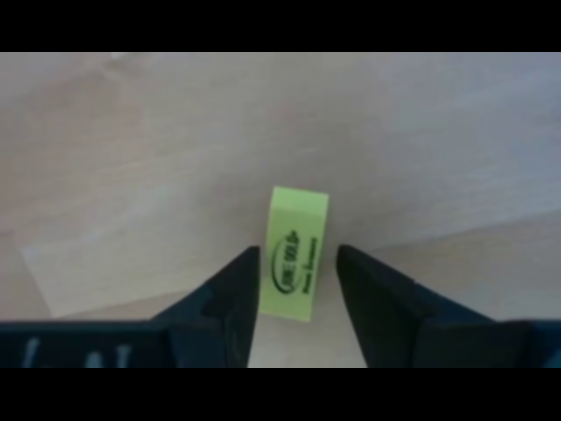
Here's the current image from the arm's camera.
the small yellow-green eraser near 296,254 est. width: 1.9 cm
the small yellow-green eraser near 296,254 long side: 4.9 cm
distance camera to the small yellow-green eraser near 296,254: 10.3 cm
